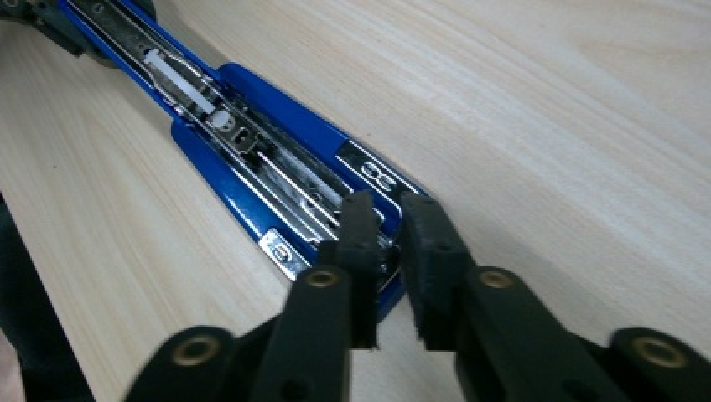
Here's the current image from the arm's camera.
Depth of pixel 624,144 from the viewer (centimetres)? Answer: 12.4
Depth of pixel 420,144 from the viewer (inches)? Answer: 5.8
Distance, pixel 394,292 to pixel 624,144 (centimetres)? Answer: 9.5
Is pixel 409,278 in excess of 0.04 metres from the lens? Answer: yep
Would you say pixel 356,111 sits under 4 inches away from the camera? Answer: nope
